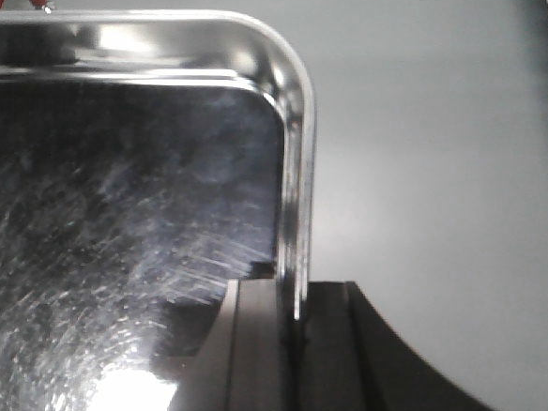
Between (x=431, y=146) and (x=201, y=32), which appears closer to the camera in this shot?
(x=201, y=32)

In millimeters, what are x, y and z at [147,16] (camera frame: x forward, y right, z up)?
(162, -44, 66)

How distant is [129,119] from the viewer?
16.2 cm

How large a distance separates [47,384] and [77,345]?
0.049 feet

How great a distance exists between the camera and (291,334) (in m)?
0.099

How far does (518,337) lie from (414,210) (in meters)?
0.365

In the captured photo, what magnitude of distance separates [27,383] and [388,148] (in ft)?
3.801

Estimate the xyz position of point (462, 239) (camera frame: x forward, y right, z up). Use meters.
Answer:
(1.132, 0.458, -0.083)

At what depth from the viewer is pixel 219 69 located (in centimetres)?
16.5

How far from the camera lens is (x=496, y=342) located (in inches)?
40.39

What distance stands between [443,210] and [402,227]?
0.111m

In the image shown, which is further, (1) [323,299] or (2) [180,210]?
(2) [180,210]

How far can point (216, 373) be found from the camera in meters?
0.083

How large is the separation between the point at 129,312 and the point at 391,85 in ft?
4.173

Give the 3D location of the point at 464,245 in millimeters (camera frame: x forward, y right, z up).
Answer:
(1126, 460, -96)

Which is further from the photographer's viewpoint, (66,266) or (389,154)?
(389,154)

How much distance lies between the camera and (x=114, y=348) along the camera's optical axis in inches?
6.12

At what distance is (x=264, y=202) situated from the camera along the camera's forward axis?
6.37 inches

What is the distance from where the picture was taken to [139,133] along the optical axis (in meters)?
0.160

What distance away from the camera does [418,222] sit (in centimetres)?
118.1

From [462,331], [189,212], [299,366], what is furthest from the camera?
[462,331]

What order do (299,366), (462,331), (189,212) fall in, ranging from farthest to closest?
1. (462,331)
2. (189,212)
3. (299,366)

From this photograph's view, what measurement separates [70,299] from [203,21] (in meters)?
0.105
